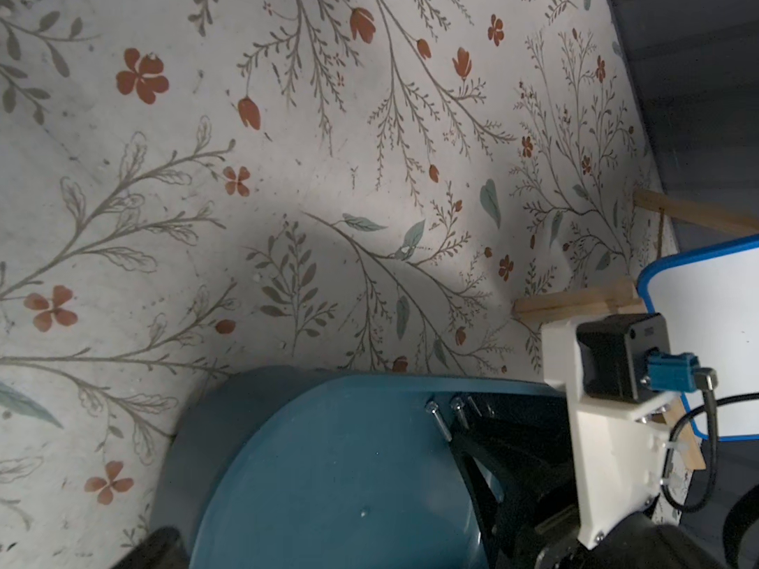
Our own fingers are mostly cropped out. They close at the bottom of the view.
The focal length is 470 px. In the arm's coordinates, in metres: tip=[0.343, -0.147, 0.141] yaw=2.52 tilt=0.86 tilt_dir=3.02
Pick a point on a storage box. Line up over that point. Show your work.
Storage box: pixel (321, 518)
Going straight down, the gripper lands at: (178, 398)
Gap right in the picture ≈ 0.065 m
Gap up in the picture ≈ -0.073 m
Picture right, in the arm's axes = (cos(yaw), sin(yaw)) = (cos(2.52), sin(2.52)) = (-0.813, 0.582)
Picture up, in the arm's axes = (-sin(yaw), cos(yaw)) = (-0.582, -0.813)
Move = gap right · picture right + gap up · picture up = 0.065 · (-0.813, 0.582) + (-0.073) · (-0.582, -0.813) = (-0.010, 0.097) m
Target = tip + move = (0.343, -0.147) + (-0.010, 0.097) = (0.333, -0.050) m
Distance to move = √((-0.010)² + 0.097²) = 0.098 m
Lined up before moving (within 0.02 m)? 0.098 ≥ 0.02, so no
